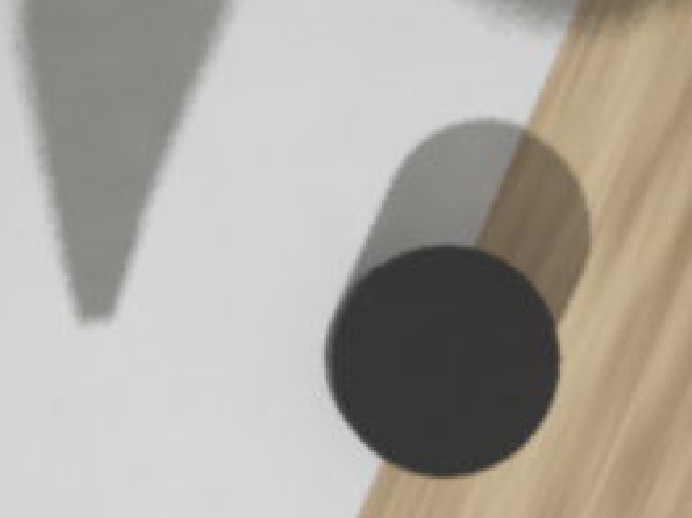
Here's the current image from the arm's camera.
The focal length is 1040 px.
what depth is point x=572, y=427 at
about 17.4 cm
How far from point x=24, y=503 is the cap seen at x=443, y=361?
about 6.9 cm
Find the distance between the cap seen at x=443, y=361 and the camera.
about 15.7 cm
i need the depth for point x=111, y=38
about 17.2 cm
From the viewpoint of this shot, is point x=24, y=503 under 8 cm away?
no
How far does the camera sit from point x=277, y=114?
about 17.4 cm
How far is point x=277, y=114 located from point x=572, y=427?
about 7.2 cm
